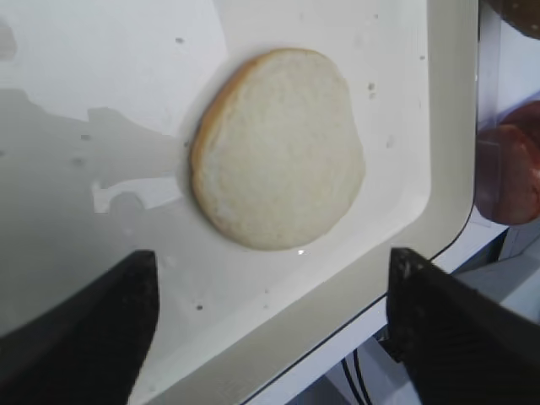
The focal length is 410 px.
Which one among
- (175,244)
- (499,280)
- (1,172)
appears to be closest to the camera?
(1,172)

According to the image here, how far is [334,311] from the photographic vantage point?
0.724ft

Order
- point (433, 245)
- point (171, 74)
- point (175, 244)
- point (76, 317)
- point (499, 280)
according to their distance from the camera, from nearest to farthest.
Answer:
point (76, 317), point (171, 74), point (175, 244), point (433, 245), point (499, 280)

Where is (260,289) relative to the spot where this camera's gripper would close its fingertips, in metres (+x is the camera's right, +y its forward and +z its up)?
(-0.006, 0.087, -0.026)

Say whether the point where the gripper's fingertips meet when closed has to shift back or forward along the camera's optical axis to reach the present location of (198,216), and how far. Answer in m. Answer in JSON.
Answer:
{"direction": "forward", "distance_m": 0.055}

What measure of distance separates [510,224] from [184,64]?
21.8 cm

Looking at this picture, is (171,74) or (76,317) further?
(171,74)

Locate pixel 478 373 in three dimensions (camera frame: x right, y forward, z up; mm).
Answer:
(36, 73, -33)

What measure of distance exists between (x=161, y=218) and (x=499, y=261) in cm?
36.0

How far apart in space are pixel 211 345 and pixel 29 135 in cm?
12.5

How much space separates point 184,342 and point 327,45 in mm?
151

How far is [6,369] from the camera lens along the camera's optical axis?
0.062 m

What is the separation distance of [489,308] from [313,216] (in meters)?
0.130

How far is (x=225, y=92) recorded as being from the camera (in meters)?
0.162

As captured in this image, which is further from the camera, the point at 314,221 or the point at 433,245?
the point at 433,245

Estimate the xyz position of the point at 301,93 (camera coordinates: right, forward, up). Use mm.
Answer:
(14, 185, 40)

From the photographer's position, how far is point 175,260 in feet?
0.574

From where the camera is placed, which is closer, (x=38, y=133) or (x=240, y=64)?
(x=38, y=133)

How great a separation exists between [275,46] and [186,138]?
5.4 centimetres

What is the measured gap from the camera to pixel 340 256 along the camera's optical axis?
237mm

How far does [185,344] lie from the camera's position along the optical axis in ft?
0.624

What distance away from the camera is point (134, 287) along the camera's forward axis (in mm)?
101

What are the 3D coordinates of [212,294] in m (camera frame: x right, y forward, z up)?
(-0.027, 0.191, -0.052)

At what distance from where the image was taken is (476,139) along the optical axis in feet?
0.790

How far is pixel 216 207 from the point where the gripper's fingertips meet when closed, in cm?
6.0

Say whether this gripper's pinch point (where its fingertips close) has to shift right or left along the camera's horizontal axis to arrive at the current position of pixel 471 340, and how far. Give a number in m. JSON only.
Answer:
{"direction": "right", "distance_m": 0.035}

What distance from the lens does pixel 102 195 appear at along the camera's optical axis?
150 millimetres
